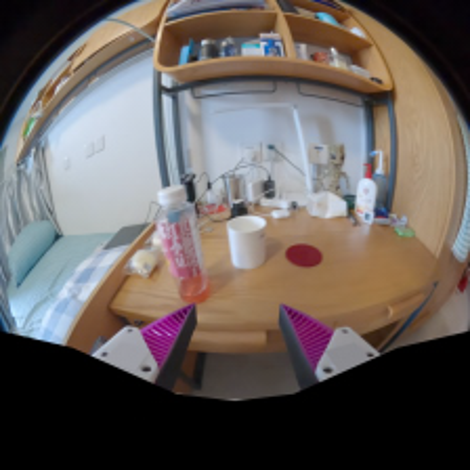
* **the wooden desk at pixel <315, 294> to the small red disc at pixel <305, 257> dist:** 0.113m
* **the white cup at pixel <248, 242>_width:** 0.067m
* **the white cup at pixel <248, 242> longest visible dimension:** 0.106m
* **greater camera distance (the wooden desk at pixel <315, 294>, the small red disc at pixel <305, 257>):** the small red disc
